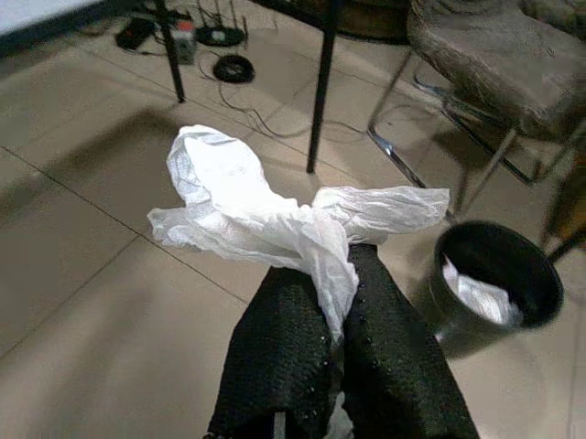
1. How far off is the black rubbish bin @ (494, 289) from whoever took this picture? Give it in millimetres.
The black rubbish bin @ (494, 289) has a depth from the camera of 816 mm.
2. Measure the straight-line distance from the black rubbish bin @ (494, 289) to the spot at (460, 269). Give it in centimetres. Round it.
Between the black rubbish bin @ (494, 289) and the spot at (460, 269), the distance is 8 cm.
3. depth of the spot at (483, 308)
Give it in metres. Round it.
Looking through the camera, the spot at (483, 308) is about 0.77 m away.
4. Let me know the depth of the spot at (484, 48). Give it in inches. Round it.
The z-distance from the camera to the spot at (484, 48) is 36 in.
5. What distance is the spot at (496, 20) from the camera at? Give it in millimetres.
The spot at (496, 20) lies at roughly 1010 mm from the camera.
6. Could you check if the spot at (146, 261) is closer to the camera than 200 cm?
Yes
